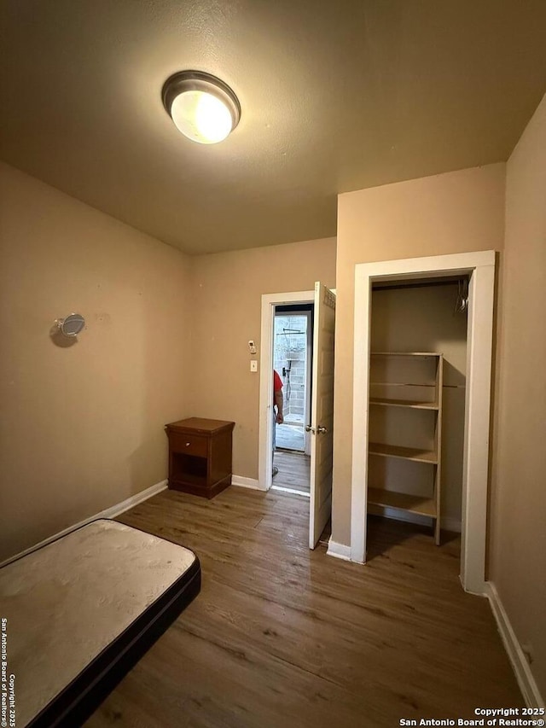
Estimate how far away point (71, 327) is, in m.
1.990
